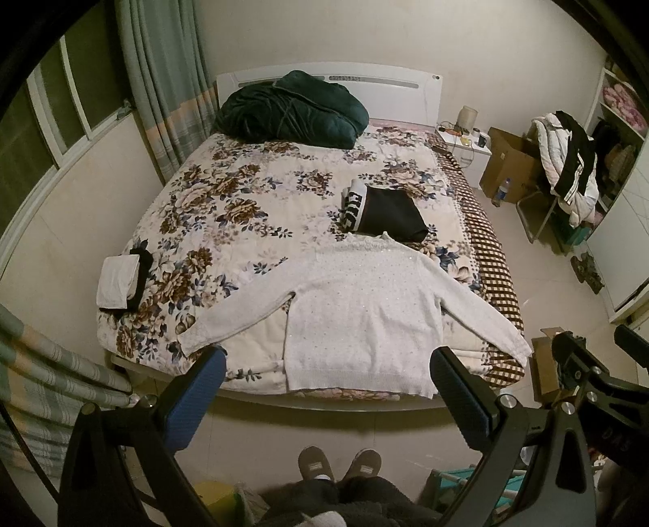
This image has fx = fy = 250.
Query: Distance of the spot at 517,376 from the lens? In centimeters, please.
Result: 62.6 cm
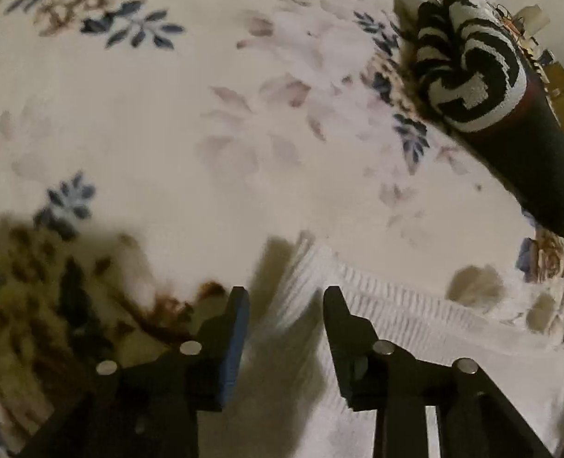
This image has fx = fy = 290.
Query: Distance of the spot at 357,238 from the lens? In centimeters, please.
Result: 17.2 cm
